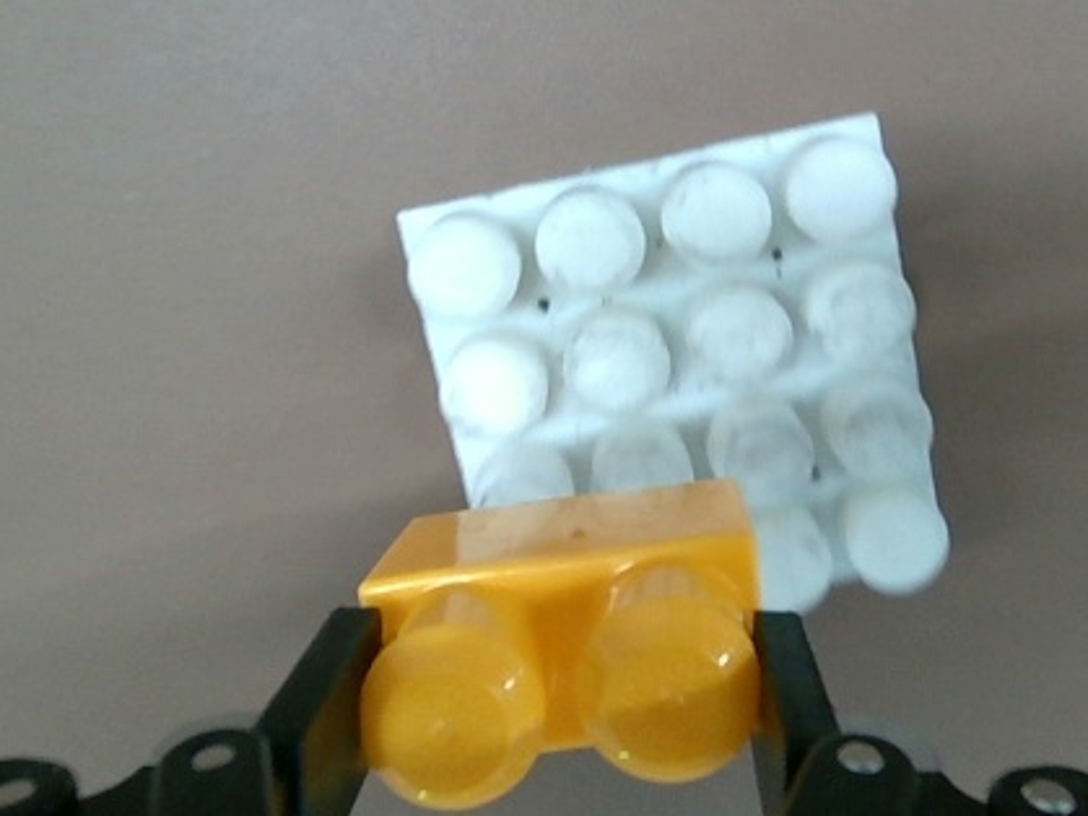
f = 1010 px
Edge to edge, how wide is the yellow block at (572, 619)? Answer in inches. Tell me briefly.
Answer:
In reality, the yellow block at (572, 619) is 2.2 in wide.
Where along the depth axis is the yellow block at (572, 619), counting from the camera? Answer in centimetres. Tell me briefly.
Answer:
From where the picture was taken, the yellow block at (572, 619) is about 15.7 cm away.
